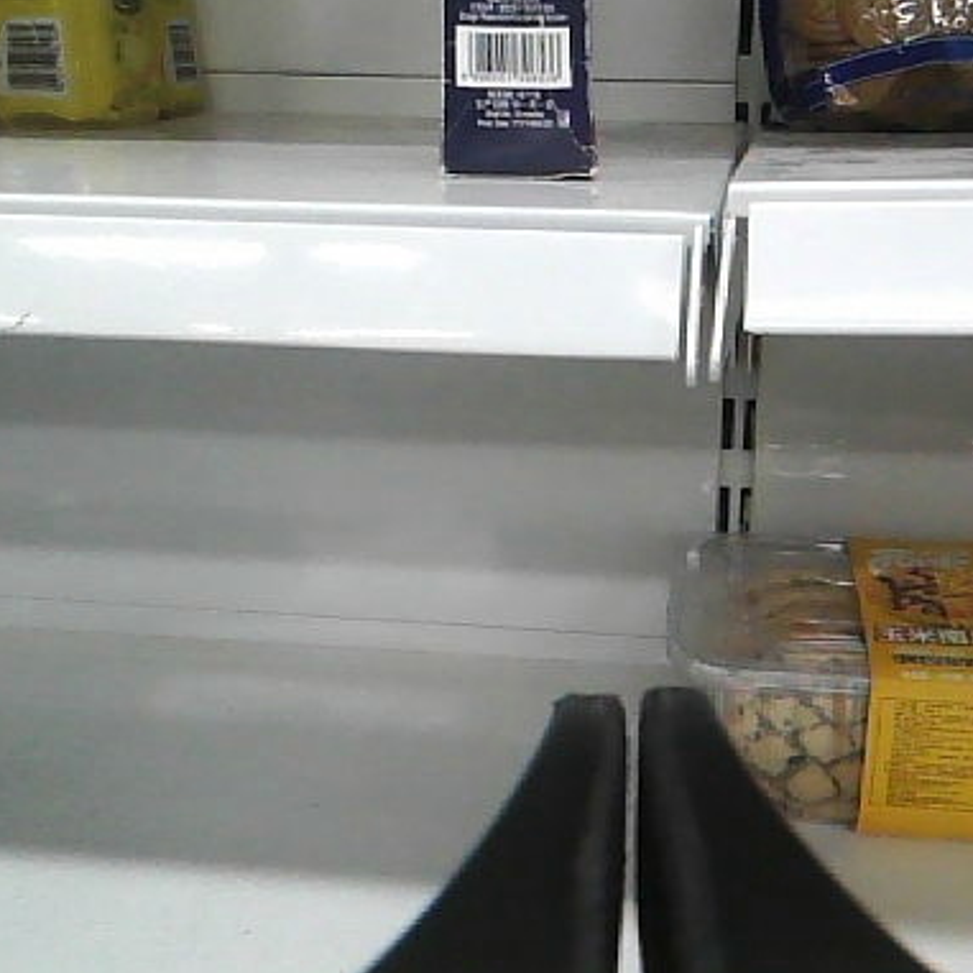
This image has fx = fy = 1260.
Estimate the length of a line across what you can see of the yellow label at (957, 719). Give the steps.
Actual size ≈ 14.3 cm
Endpoints: (954, 545), (960, 839)
Apparent size = sqrt((960 - 954)^2 + (839 - 545)^2) = 294 px
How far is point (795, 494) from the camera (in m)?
0.668
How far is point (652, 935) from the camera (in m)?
0.098
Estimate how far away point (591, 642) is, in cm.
70.7
